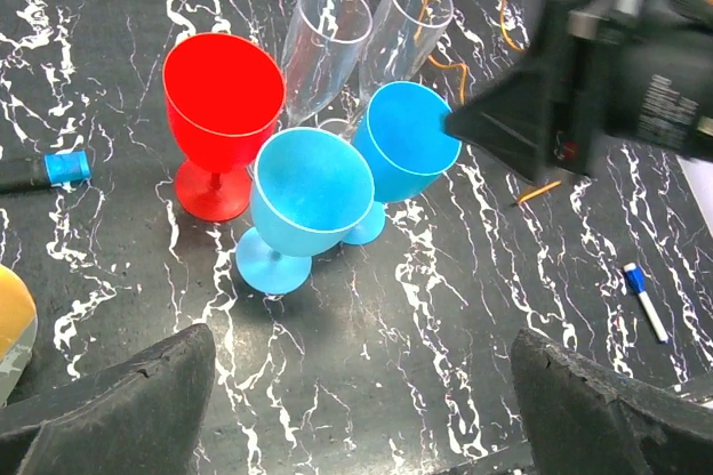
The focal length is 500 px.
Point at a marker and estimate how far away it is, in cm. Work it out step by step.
Position in the image: (632, 272)
Edges: (628, 264), (667, 339)
Size in the image = √((667 − 628)² + (339 − 264)²) = 85 px
True size ≈ 11.1 cm
Depth = focal length × true size ÷ size in the image = 500 × 11.1 ÷ 85 = 65.3 cm
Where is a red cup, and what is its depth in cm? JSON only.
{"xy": [222, 73], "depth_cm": 37.5}
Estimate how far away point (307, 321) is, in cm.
48.3
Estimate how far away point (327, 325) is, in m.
0.49
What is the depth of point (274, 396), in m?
0.45
